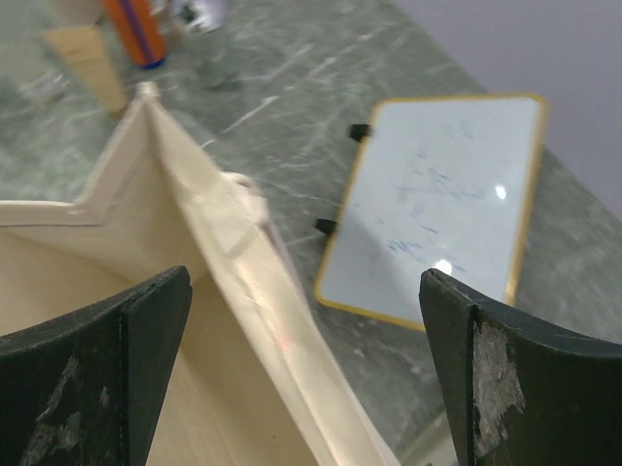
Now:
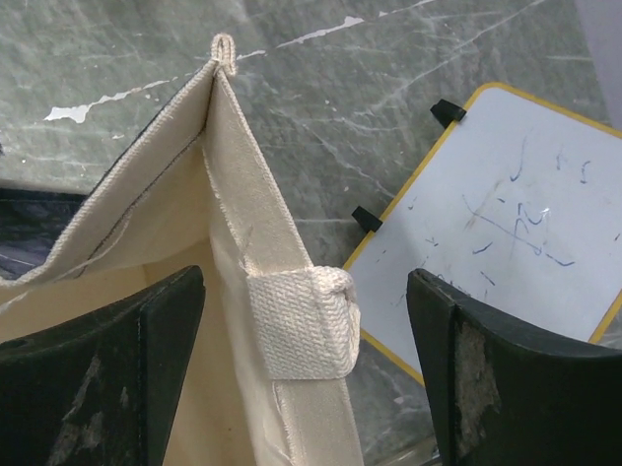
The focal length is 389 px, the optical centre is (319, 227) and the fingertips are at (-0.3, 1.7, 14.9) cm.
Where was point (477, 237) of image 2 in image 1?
[411, 205]
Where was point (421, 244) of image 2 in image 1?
[373, 227]
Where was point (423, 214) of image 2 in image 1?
[367, 205]
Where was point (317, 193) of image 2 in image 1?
[284, 222]
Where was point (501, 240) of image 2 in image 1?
[429, 200]
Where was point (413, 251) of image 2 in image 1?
[369, 234]
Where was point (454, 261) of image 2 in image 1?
[401, 228]
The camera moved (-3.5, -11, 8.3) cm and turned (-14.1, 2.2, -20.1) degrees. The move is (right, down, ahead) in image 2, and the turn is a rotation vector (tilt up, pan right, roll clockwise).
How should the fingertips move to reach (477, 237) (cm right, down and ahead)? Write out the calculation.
Same point in image 1: (411, 205)
Lens distortion: small
With the camera's turn undone = (411, 205) rotated by (14.1, -2.2, 20.1) degrees = (417, 140)
Parallax in y = 140 - 237 = -97 px
Pixels from centre = 140 - 227 = -87 px
Depth = (focal length * move down - pixels from centre * move ahead) / parallax = (389 * (-11) - (-87) * 8.3) / (-97) = (-4279 - (-722.1)) / (-97) = -3556.9 / (-97) = 36.7 cm
Right of the camera = (x - centre x) * depth / focal length = (477 - 319) * 36.7 / 389 = 14.9 cm
Down from the camera = (y - centre y) * depth / focal length = (237 - 227) * 36.7 / 389 = 0.9 cm
From the fingertips = (right, down, depth) - fingertips = (14.9, 0.9, 36.7) - (-0.3, 1.7, 14.9) = (15.2, -0.8, 21.8) cm
Would the fingertips close on that exact spot? no
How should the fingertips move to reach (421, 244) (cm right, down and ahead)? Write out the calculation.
Same point in image 1: (373, 227)
Lens distortion: small
With the camera's turn undone = (373, 227) rotated by (14.1, -2.2, 20.1) degrees = (373, 148)
Parallax in y = 148 - 244 = -96 px
Pixels from centre = 148 - 227 = -79 px
Depth = (focal length * move down - pixels from centre * move ahead) / parallax = (389 * (-11) - (-79) * 8.3) / (-96) = (-4279 - (-655.7)) / (-96) = -3623.3 / (-96) = 37.7 cm
Right of the camera = (x - centre x) * depth / focal length = (421 - 319) * 37.7 / 389 = 9.9 cm
Down from the camera = (y - centre y) * depth / focal length = (244 - 227) * 37.7 / 389 = 1.6 cm
From the fingertips = (right, down, depth) - fingertips = (9.9, 1.6, 37.7) - (-0.3, 1.7, 14.9) = (10.2, -0.1, 22.8) cm
Would the fingertips close on that exact spot? no
